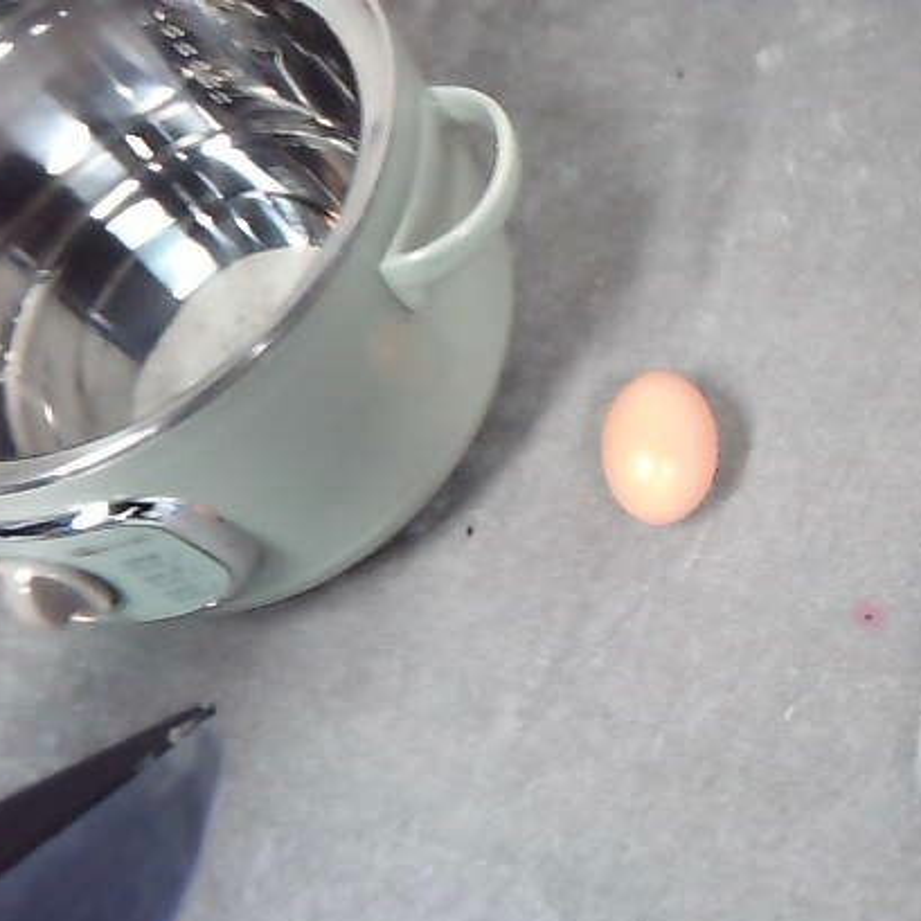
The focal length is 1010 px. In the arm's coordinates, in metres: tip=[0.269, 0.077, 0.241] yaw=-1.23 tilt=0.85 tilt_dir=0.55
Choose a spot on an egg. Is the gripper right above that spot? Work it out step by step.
Egg: pixel (660, 446)
Going straight down, the gripper lands at: (742, 913)
Offset right in the picture: about -0.016 m
Offset up in the picture: about 0.150 m
Picture right, in the arm's axes = (cos(yaw), sin(yaw)) = (cos(-1.23), sin(-1.23)) = (0.334, -0.942)
Picture up, in the arm's axes = (-sin(yaw), cos(yaw)) = (0.942, 0.334)
Move = offset right * picture right + offset up * picture up = -0.016 * (0.334, -0.942) + 0.150 * (0.942, 0.334) = (0.136, 0.065) m
Goal = tip + move = (0.269, 0.077) + (0.136, 0.065) = (0.405, 0.142) m
Distance to move = sqrt(0.136^2 + 0.065^2) = 0.151 m
Lined up (within 0.02 m)? 0.151 >= 0.02, so no
